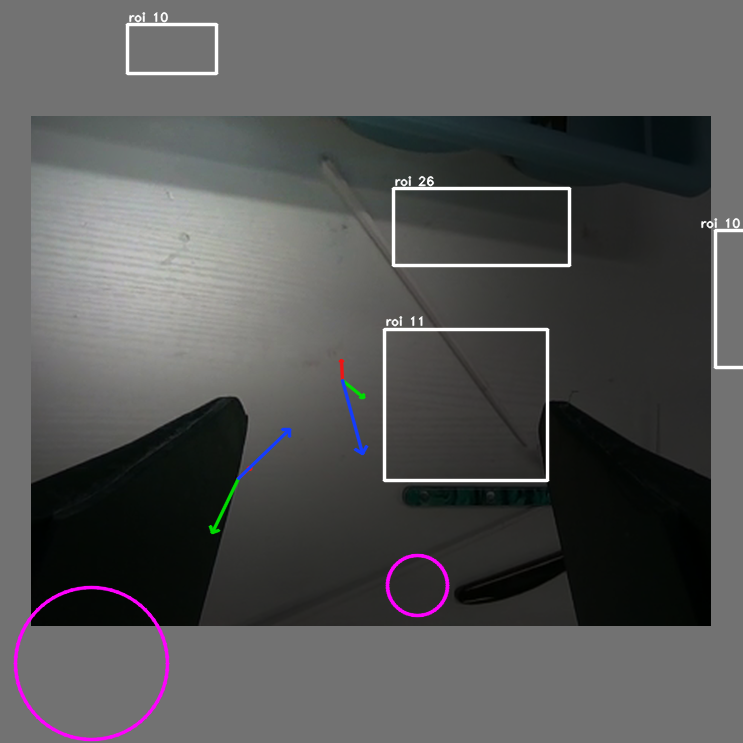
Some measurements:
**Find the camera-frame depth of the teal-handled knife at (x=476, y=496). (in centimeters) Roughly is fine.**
38 centimeters.

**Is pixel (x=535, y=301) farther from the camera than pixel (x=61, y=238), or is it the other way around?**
Pixel (x=535, y=301).

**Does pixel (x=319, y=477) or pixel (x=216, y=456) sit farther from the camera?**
Pixel (x=319, y=477).

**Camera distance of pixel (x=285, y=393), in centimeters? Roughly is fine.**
36 centimeters.

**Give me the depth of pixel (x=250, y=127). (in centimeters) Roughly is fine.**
37 centimeters.

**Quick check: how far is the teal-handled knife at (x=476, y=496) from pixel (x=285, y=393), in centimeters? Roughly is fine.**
14 centimeters.

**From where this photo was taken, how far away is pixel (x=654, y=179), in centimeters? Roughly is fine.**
35 centimeters.

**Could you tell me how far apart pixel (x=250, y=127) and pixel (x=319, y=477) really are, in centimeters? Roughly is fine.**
22 centimeters.

